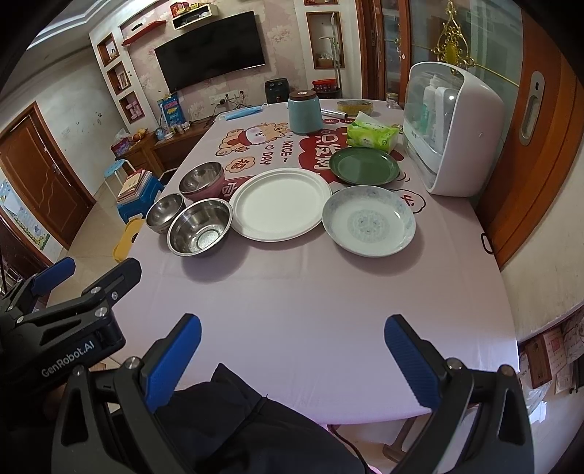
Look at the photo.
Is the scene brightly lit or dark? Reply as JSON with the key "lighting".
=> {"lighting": "brightly lit"}
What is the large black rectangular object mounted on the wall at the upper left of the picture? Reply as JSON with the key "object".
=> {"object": "television"}
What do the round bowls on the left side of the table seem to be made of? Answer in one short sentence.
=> The bowls seem to be made of shiny metal.
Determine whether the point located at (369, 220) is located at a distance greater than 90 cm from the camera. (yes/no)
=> no
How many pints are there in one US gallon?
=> Eight pints
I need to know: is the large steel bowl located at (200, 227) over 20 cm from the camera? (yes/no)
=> yes
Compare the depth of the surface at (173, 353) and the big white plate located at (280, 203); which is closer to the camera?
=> the surface at (173, 353)
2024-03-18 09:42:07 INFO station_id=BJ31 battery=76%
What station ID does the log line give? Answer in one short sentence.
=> The station ID is BJ31.
